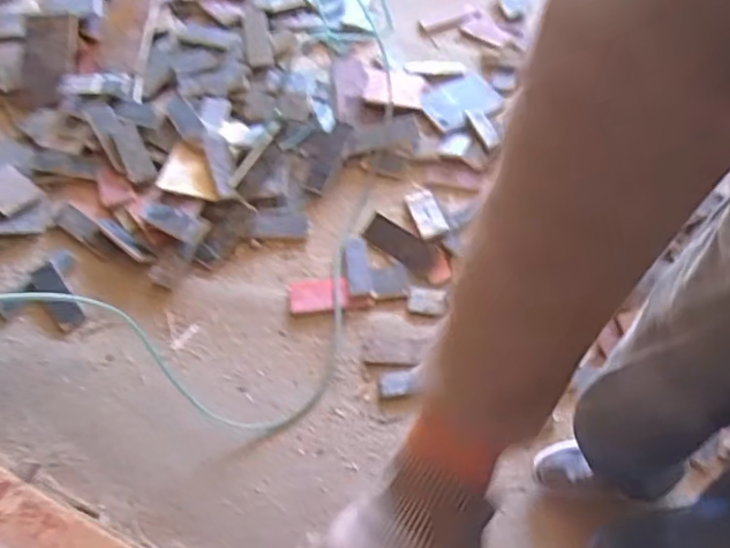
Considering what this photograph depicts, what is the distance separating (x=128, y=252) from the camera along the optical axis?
1.579m

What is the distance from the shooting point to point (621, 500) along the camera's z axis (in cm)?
118.5

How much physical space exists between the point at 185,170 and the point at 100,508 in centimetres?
82.4

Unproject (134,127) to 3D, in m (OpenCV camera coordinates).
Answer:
(-0.605, -0.378, 1.795)

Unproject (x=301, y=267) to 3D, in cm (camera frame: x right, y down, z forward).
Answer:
(-15.2, -1.3, 161.4)

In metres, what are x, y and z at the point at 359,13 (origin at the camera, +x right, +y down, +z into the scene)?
(-0.020, -0.769, 2.100)

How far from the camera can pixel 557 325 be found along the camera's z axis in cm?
36.6

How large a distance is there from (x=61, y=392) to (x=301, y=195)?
2.358 ft

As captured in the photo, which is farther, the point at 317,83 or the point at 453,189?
the point at 317,83

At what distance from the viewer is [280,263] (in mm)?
1614

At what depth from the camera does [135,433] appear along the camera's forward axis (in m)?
1.362

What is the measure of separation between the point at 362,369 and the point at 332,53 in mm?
982

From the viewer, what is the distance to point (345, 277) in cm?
156.8

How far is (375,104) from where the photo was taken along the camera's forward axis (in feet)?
5.948

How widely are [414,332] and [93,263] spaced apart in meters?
0.763

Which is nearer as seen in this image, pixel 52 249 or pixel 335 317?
pixel 335 317

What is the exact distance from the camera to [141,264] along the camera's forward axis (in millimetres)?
1581

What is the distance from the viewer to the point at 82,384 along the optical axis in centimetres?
143.2

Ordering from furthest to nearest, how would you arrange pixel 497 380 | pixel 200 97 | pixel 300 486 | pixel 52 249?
pixel 200 97 > pixel 52 249 > pixel 300 486 > pixel 497 380

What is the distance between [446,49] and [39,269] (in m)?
1.239

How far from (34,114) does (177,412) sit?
103.8cm

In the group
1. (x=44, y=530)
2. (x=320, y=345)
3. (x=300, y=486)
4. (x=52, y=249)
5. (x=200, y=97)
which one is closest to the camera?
(x=44, y=530)

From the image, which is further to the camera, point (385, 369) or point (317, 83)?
point (317, 83)
